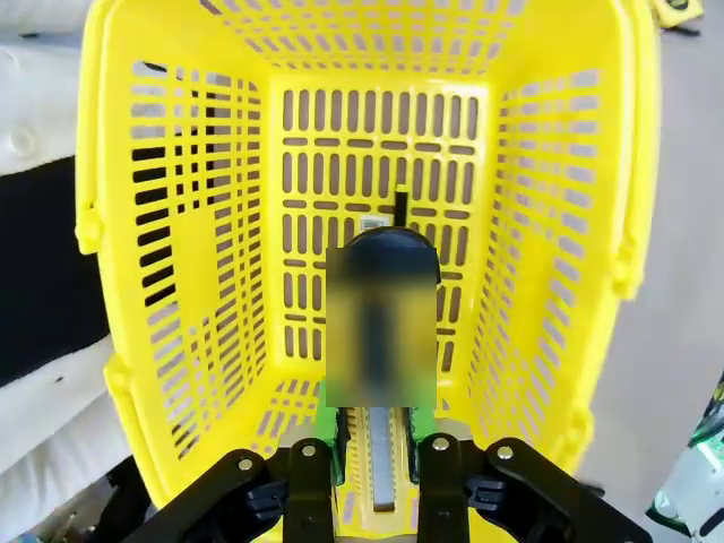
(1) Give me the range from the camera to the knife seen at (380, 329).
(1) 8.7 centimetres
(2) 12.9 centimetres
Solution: 2
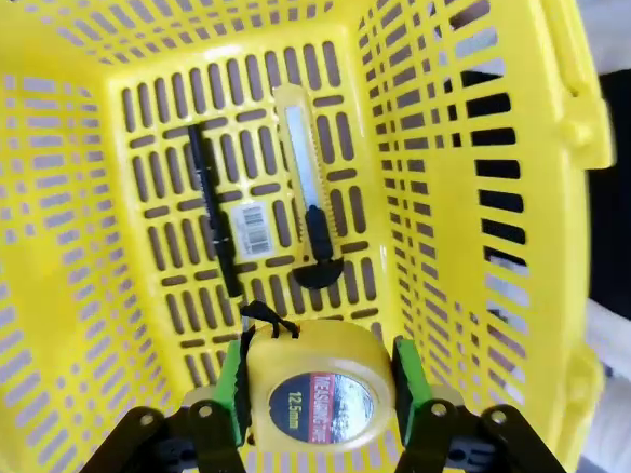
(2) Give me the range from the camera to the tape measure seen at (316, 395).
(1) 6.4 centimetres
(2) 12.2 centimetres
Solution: 2
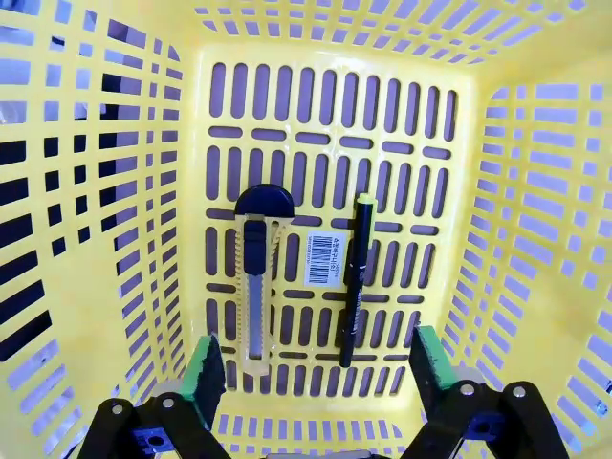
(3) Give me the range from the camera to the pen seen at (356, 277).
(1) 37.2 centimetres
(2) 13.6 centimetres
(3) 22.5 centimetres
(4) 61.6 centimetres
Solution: 3
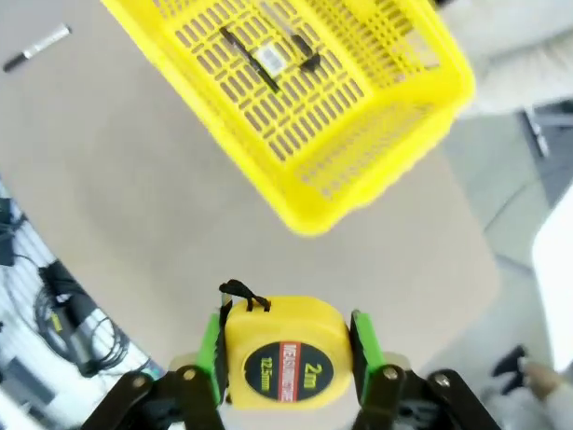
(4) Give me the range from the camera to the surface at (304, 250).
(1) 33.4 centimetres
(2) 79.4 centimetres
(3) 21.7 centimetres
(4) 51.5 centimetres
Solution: 4
